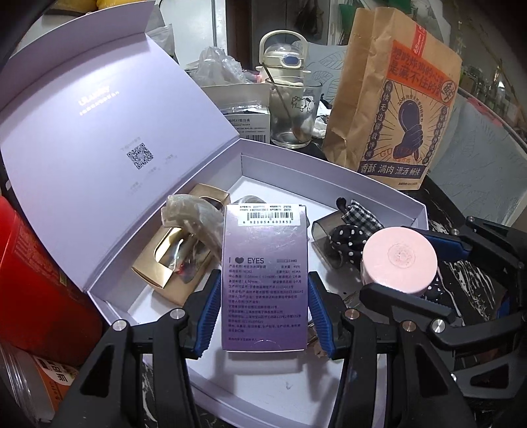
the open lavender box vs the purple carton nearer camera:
The purple carton
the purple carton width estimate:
4.9 cm
